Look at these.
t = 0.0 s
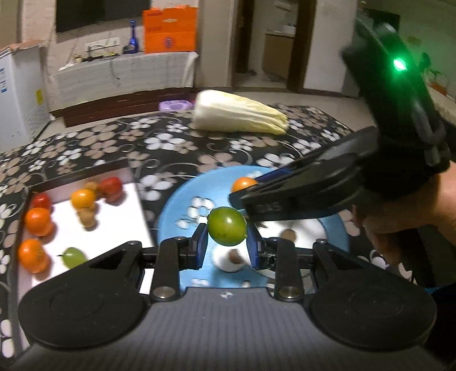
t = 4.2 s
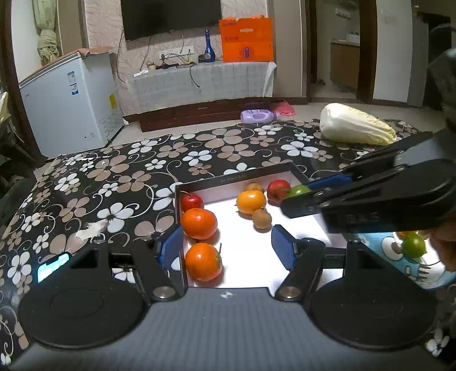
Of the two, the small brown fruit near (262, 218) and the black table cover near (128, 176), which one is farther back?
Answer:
I'd go with the black table cover.
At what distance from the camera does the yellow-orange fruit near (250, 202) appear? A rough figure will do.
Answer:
The depth is 0.3 m.
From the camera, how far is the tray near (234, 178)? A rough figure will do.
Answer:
Its depth is about 0.3 m.
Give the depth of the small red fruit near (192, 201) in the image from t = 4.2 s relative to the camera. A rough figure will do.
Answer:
Depth: 0.3 m.
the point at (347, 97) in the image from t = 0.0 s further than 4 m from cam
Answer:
Nope
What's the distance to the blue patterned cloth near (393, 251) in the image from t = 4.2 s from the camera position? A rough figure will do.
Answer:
That's 0.2 m.
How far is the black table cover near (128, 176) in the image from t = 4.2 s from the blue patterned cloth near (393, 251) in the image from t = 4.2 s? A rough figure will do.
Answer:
Around 0.5 m, point to point.
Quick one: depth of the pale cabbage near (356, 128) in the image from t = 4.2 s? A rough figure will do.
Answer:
Maybe 0.4 m.
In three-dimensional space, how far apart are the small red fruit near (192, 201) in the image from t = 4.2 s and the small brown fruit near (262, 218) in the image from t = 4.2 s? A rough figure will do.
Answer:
Somewhere around 0.1 m.
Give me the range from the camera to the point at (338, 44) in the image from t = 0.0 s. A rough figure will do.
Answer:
2.2 m from the camera.
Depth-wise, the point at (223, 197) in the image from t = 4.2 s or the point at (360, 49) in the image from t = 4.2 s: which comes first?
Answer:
The point at (223, 197) in the image from t = 4.2 s is closer to the camera.
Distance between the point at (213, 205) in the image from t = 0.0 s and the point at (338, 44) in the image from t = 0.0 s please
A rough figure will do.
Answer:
About 3.1 m, straight-line.
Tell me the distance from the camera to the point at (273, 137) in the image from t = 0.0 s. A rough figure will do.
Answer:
0.4 m or so.
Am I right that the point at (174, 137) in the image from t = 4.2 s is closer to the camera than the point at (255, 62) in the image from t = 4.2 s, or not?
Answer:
Yep
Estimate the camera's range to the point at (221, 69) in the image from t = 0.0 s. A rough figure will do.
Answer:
It's roughly 2.0 m from the lens.
